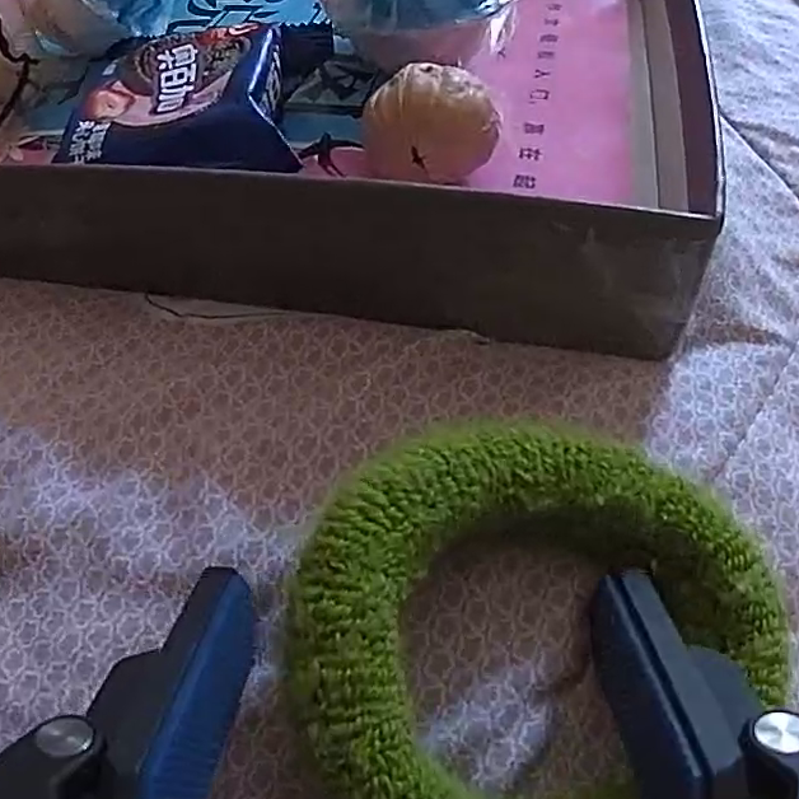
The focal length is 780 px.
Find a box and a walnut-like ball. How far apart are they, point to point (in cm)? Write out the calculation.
Box: pixel (508, 260), depth: about 14.8 cm
Walnut-like ball: pixel (430, 122), depth: about 16.4 cm
Difference across the image: about 3.6 cm
Depth difference = 16.4 - 14.8 = 1.6 cm
Straight-line distance = sqrt(difference across the image^2 + depth difference^2) = sqrt(3.6^2 + 1.6^2) = 3.9 cm
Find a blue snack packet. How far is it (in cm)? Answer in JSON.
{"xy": [182, 99], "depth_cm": 17.1}
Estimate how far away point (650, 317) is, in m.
0.15
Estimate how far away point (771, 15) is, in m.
0.27
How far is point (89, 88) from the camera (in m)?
0.18
